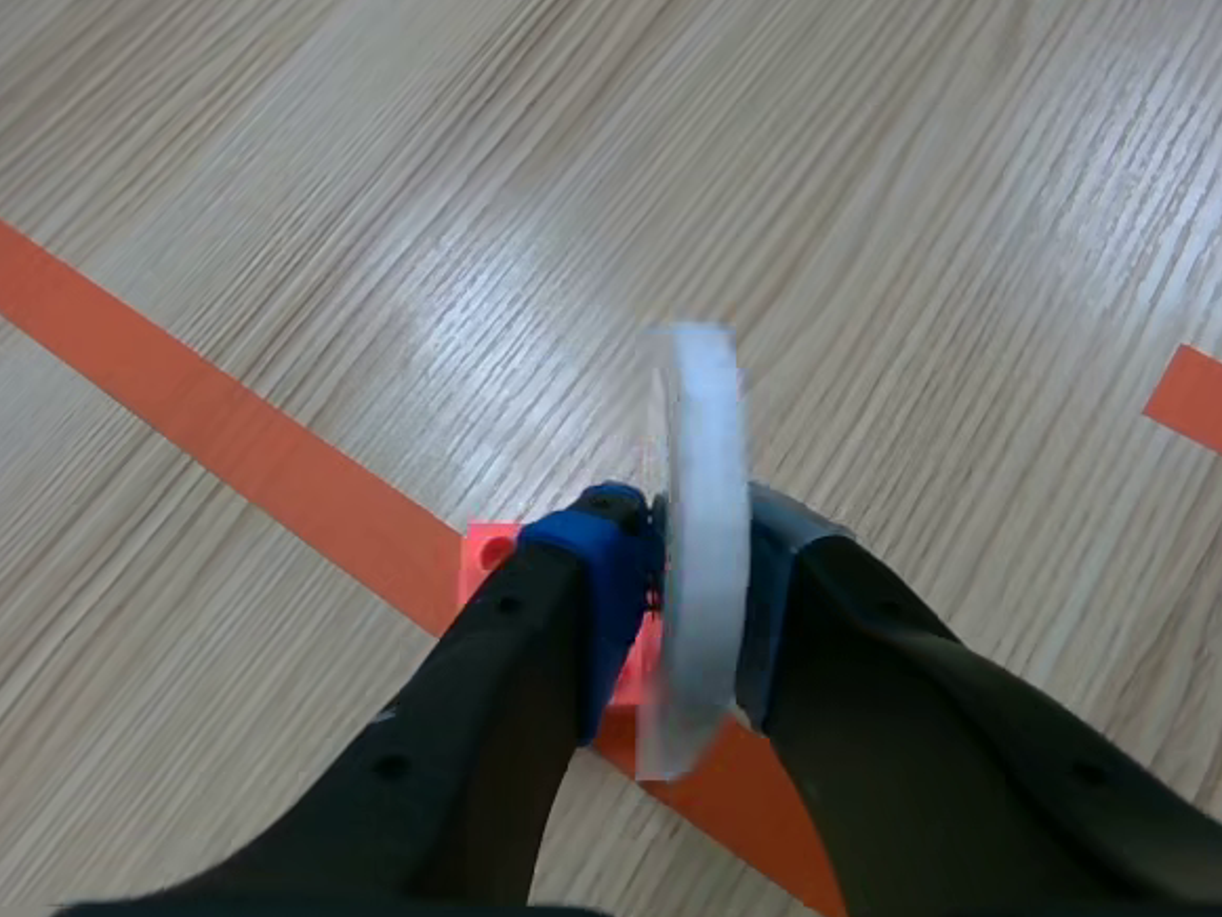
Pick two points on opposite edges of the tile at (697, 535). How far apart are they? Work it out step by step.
Physical size ≈ 7.6 cm
Edges: (689, 771), (705, 321)
Apparent size = √((705 − 689)² + (771 − 321)²) = 450 px
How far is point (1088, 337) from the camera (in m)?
0.176
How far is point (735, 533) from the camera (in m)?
0.119
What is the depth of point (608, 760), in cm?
16.2
